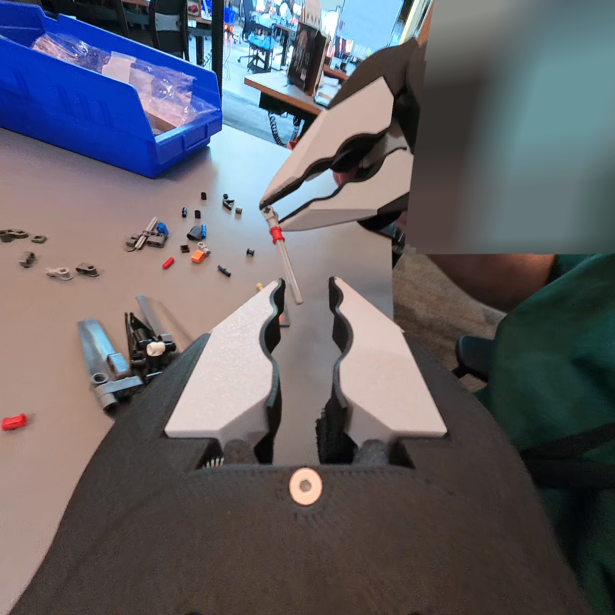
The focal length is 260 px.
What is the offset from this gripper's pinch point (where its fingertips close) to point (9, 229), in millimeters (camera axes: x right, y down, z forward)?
(-266, -54, 79)

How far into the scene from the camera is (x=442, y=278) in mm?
1869

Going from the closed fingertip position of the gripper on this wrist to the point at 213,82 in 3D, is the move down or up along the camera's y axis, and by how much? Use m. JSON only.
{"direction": "up", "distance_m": 0.354}

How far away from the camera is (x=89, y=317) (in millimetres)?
201

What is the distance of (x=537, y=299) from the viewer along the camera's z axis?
234 mm

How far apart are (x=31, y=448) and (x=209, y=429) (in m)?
0.160

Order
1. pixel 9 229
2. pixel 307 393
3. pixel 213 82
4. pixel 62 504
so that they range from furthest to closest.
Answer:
pixel 213 82, pixel 9 229, pixel 307 393, pixel 62 504

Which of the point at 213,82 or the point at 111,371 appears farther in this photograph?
the point at 213,82

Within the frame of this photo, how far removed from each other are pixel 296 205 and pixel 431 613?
1.401ft

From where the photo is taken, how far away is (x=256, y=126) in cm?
294.3

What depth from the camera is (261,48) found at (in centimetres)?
443.9

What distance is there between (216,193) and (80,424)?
32.0 cm

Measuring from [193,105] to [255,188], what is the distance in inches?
7.29

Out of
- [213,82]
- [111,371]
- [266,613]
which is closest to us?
[266,613]

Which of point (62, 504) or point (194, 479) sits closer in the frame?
point (194, 479)

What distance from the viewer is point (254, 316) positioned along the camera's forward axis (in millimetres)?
102

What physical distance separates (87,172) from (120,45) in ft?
0.861

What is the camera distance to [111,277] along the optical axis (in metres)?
0.232

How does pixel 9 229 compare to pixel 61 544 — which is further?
pixel 9 229

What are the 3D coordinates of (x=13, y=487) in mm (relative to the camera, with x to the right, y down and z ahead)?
(-151, 92, 132)

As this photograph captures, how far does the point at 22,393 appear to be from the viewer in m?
0.159

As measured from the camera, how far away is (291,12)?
14.790 ft

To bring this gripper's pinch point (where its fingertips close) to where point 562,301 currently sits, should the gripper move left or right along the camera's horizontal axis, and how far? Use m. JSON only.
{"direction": "right", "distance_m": 0.209}

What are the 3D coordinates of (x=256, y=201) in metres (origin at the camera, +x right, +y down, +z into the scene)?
(-0.078, -0.159, 0.389)

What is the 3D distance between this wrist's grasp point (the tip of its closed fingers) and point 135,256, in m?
0.202

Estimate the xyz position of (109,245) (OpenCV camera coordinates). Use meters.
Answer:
(-0.196, -0.062, 0.255)

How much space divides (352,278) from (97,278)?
0.262 metres
